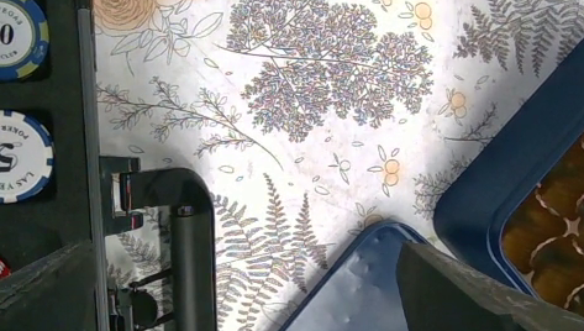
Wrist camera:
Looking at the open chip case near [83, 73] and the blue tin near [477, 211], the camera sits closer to the open chip case.
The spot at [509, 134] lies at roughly 0.349 m from the camera.
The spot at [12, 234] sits 0.225 m from the camera.
